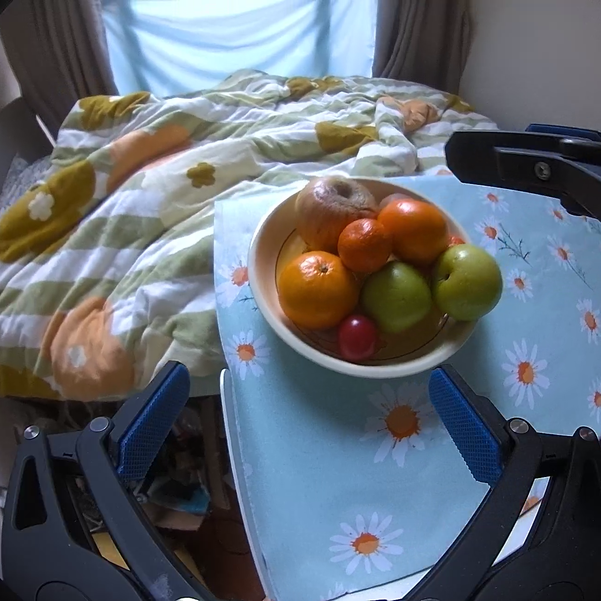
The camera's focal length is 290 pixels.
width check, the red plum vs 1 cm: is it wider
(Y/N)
Y

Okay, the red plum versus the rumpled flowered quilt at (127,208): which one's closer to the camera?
red plum

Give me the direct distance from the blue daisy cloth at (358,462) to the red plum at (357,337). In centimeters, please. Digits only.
9.2

